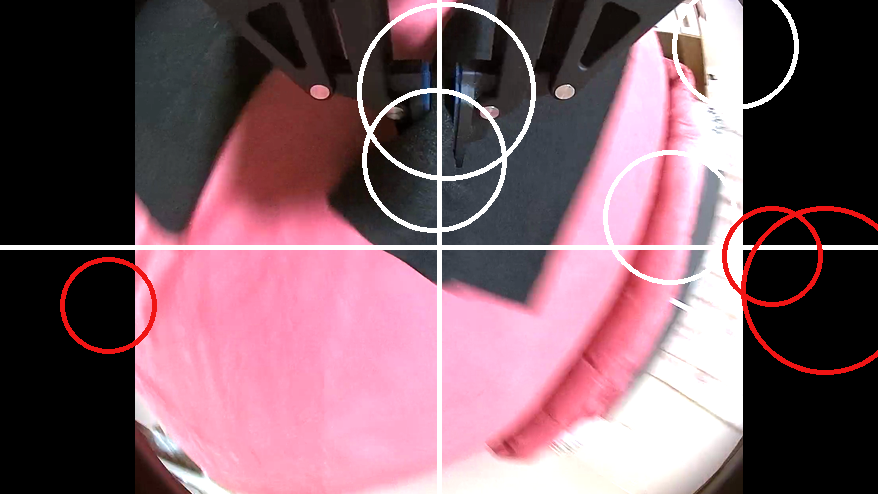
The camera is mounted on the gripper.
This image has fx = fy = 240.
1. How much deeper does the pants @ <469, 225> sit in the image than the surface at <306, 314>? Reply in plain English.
From the camera, the pants @ <469, 225> is more distant than the surface at <306, 314> by 1.2 in.
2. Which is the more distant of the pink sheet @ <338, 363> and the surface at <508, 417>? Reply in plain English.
Of the pink sheet @ <338, 363> and the surface at <508, 417>, the one sitting further away is the surface at <508, 417>.
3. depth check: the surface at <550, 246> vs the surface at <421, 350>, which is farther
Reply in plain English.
Of the surface at <550, 246> and the surface at <421, 350>, the one with the larger depth is the surface at <550, 246>.
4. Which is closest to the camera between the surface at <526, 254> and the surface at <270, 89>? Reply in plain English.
Between the surface at <526, 254> and the surface at <270, 89>, the one that comes first in depth is the surface at <270, 89>.
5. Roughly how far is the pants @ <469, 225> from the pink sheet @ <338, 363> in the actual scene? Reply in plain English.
Measured point to point, the pants @ <469, 225> and the pink sheet @ <338, 363> are 5.6 in apart.
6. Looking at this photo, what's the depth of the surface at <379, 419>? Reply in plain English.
The estimated depth of the surface at <379, 419> from the camera is 8.4 in.
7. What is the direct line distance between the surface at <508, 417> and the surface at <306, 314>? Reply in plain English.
The distance of the surface at <508, 417> from the surface at <306, 314> is about 23.4 in.
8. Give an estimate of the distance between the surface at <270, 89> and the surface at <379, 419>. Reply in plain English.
Straight-line distance, the surface at <270, 89> to the surface at <379, 419>: 11.8 in.
